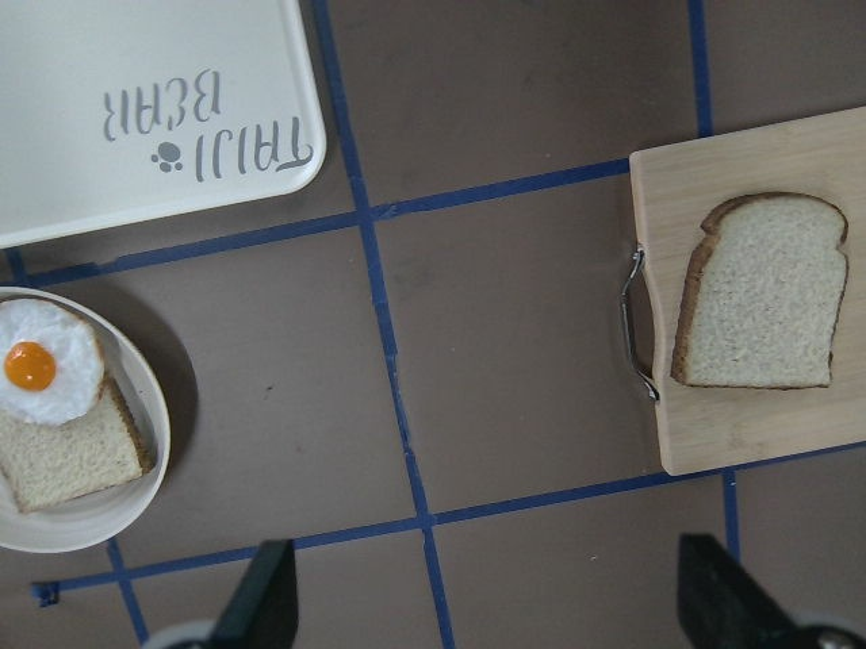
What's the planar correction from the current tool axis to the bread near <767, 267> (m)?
Right 0.213 m / up 0.067 m.
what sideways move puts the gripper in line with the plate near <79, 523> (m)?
Left 0.280 m.
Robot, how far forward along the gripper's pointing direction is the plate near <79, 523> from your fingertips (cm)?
29.7 cm.
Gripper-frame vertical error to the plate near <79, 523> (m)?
Down 0.125 m.
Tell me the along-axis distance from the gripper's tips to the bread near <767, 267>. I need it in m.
0.277 m.
